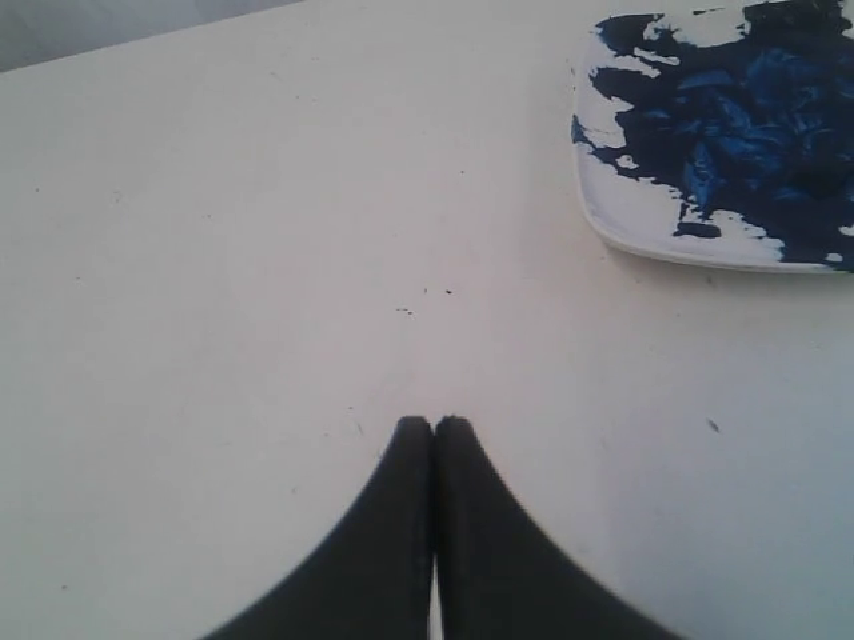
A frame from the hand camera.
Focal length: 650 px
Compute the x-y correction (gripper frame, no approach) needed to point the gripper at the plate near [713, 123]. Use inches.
right: 6.1in, up: 1.2in

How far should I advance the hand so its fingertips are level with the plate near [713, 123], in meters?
0.271m

